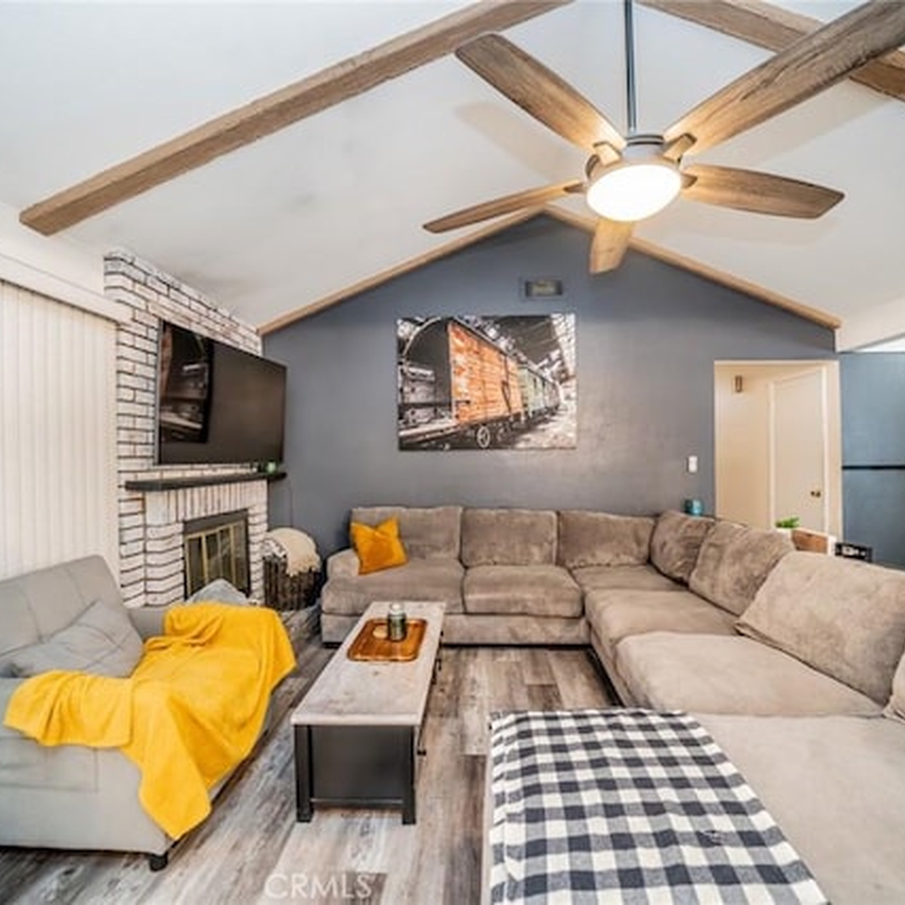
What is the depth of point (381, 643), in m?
2.297
